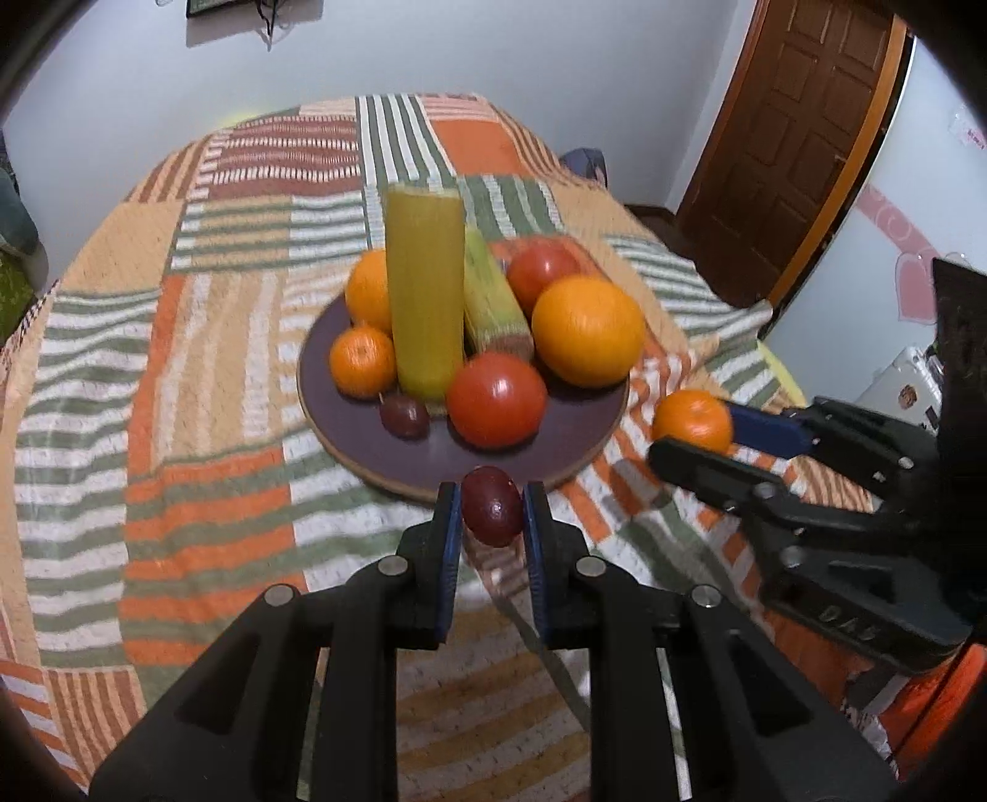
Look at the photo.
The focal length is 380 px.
Q: Trimming one side off the image so that the tangerine at (693,421) stays in, which side goes, the right or left?
A. right
B. left
A: B.
Q: If a robot mixed up left and right and fetched what it thought was the left one of the dark plum and the tangerine at (693,421) in this image, which would it bring, the dark plum or the tangerine at (693,421)?
A. the tangerine
B. the dark plum
A: A.
